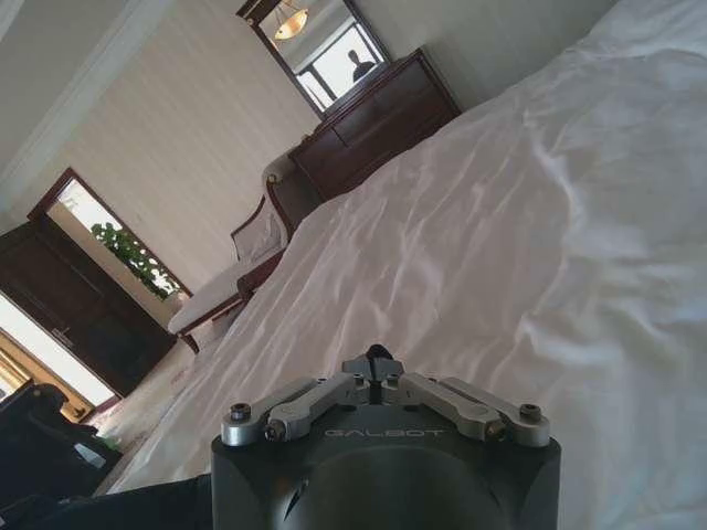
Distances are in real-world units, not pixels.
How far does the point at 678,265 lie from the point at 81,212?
17.198 ft

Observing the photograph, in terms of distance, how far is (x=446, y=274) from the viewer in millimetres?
585

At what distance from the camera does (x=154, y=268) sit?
17.477ft

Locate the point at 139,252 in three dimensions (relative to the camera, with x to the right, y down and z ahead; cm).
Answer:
(-248.1, -20.0, 513.4)

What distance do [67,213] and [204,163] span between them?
1.91 meters

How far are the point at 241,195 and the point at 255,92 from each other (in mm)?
917

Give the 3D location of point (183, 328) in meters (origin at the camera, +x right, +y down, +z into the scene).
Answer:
(-1.448, 0.525, 3.810)

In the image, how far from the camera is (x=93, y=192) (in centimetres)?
422.0

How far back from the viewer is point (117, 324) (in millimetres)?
4665

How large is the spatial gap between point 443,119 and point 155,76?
2.41 metres

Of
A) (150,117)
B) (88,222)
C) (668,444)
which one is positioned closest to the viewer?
(668,444)

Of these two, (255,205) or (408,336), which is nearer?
(408,336)

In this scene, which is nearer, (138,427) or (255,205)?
(138,427)

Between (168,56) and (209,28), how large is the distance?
436 millimetres

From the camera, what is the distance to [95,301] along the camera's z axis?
4580mm

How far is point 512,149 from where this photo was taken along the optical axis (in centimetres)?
85.9

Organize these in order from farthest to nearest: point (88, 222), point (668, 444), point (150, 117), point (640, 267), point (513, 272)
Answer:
point (88, 222) > point (150, 117) > point (513, 272) > point (640, 267) > point (668, 444)

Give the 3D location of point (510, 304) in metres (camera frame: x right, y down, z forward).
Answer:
(0.179, 0.039, 0.475)

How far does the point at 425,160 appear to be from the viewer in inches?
49.27

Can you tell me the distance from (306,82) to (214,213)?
4.961 ft

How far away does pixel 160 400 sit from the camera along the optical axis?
3.54 meters

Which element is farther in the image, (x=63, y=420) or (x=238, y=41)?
(x=238, y=41)

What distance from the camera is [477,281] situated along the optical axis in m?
0.54
